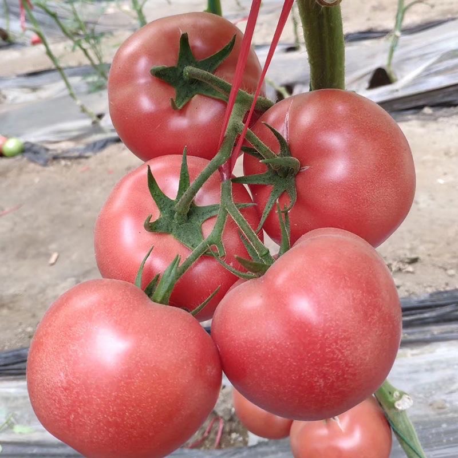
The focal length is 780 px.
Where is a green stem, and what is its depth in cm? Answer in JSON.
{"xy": [216, 158], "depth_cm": 34.0}
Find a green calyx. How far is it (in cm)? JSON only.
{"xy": [176, 219], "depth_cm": 34.7}
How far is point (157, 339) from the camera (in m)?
0.316
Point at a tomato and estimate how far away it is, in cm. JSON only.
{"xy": [311, 328], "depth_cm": 30.7}
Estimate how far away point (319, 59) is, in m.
0.377
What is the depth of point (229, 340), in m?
0.321
